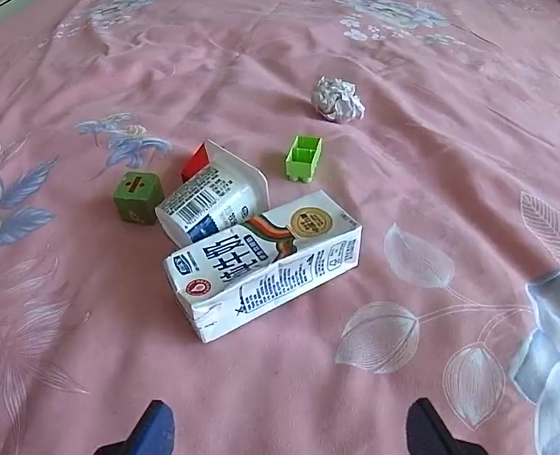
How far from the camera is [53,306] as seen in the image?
0.254 metres

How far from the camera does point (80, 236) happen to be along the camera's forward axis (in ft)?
0.990

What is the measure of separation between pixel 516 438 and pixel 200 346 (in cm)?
20.2

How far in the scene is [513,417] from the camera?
19.2 centimetres

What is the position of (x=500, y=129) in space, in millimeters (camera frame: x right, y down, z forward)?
(250, -124, 410)

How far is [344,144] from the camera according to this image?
1.221 feet

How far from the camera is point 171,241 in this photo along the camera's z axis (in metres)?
0.297

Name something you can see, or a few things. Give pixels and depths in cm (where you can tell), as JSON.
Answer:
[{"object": "small green open box", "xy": [303, 158], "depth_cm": 34.2}, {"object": "green cube", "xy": [135, 197], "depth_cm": 29.8}, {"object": "crushed white milk carton", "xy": [264, 265], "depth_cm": 23.8}, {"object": "white yogurt cup", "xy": [210, 199], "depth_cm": 26.4}, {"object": "crumpled paper ball", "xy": [337, 97], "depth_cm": 38.2}, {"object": "red block", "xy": [198, 161]}]

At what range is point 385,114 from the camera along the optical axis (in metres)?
0.412

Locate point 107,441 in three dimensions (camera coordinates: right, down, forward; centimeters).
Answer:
(-9.9, 11.6, 18.9)

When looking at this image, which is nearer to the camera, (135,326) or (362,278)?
(135,326)

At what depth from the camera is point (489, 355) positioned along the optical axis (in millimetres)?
222

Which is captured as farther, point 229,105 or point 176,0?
point 176,0

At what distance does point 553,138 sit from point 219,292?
44.6 centimetres

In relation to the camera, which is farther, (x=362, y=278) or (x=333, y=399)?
(x=362, y=278)

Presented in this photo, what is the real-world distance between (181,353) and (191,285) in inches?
1.74

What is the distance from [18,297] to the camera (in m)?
0.255

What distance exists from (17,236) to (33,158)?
11.9 cm
